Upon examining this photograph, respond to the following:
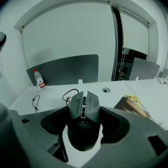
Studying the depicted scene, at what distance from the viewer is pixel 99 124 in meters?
0.069

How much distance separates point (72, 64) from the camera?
356 mm

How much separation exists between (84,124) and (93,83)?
40.7 cm

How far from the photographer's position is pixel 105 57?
0.488 metres

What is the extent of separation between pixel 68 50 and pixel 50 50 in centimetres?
21.8

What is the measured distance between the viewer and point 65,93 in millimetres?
379

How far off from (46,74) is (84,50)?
448mm

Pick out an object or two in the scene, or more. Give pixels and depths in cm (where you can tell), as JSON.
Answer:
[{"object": "water bottle", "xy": [39, 79]}, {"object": "dark grey computer mouse", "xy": [86, 100], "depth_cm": 10.7}]

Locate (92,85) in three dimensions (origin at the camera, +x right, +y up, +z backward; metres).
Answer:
(0.074, -0.016, -0.431)

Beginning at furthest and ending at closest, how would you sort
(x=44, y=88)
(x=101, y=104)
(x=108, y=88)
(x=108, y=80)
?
(x=108, y=80) → (x=44, y=88) → (x=108, y=88) → (x=101, y=104)

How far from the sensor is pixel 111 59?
491 millimetres

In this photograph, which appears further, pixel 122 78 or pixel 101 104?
pixel 122 78

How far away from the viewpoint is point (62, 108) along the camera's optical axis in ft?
0.280

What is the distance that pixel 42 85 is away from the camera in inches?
16.03

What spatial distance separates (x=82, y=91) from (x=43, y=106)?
35.7 cm

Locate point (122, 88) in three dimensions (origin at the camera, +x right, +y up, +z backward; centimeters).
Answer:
(32.2, -3.9, -35.3)

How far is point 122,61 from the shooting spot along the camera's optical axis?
0.566m

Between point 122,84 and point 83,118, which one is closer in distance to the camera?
point 83,118
